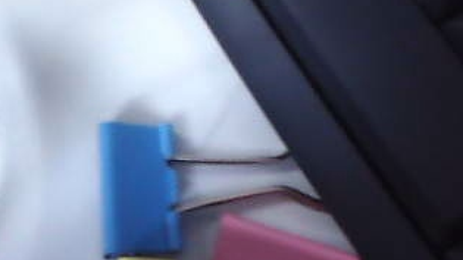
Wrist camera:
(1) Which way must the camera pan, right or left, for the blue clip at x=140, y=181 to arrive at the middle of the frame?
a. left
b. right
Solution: a.
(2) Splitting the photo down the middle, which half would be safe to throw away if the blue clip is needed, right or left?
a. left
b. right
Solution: b.
